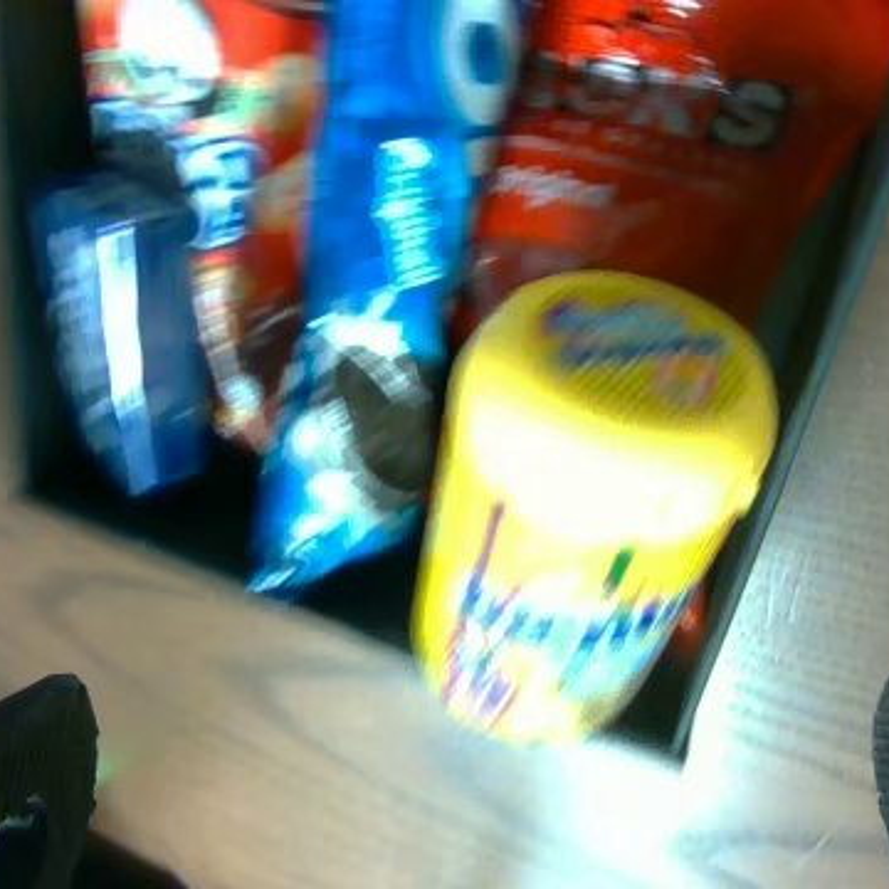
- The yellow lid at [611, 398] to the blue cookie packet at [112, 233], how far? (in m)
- 0.125 meters.
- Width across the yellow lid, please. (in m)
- 0.053 meters.
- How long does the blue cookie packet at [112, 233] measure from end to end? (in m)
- 0.083 meters.
